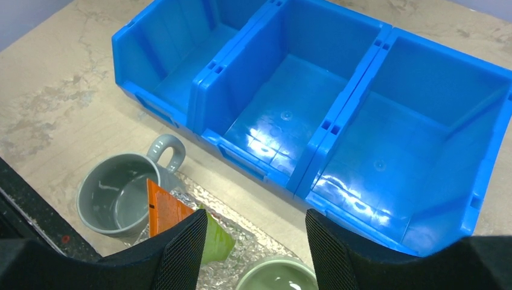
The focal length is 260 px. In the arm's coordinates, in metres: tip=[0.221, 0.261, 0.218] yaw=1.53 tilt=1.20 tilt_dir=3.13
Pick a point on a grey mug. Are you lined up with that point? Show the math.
Grey mug: pixel (112, 193)
Going straight down, the gripper lands at: (269, 250)
Error right in the picture: about -0.200 m
Error up in the picture: about 0.068 m
Picture right, in the arm's axes = (cos(yaw), sin(yaw)) = (cos(1.53), sin(1.53)) = (0.041, 0.999)
Picture up, in the arm's axes = (-sin(yaw), cos(yaw)) = (-0.999, 0.041)
Move = error right * picture right + error up * picture up = -0.200 * (0.041, 0.999) + 0.068 * (-0.999, 0.041) = (-0.076, -0.197) m
Target = tip + move = (0.221, 0.261) + (-0.076, -0.197) = (0.145, 0.064) m
Length of the move = sqrt((-0.076)^2 + (-0.197)^2) = 0.211 m
Lined up (within 0.02 m)? 0.211 >= 0.02, so no
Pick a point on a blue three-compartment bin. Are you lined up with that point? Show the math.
Blue three-compartment bin: pixel (352, 112)
Going straight down, the gripper lands at: (269, 250)
Error right in the picture: about 0.095 m
Error up in the picture: about 0.125 m
Picture right, in the arm's axes = (cos(yaw), sin(yaw)) = (cos(1.53), sin(1.53)) = (0.041, 0.999)
Picture up, in the arm's axes = (-sin(yaw), cos(yaw)) = (-0.999, 0.041)
Move = error right * picture right + error up * picture up = 0.095 * (0.041, 0.999) + 0.125 * (-0.999, 0.041) = (-0.121, 0.100) m
Target = tip + move = (0.221, 0.261) + (-0.121, 0.100) = (0.100, 0.361) m
Length of the move = sqrt((-0.121)^2 + 0.100^2) = 0.157 m
Lined up (within 0.02 m)? 0.157 >= 0.02, so no
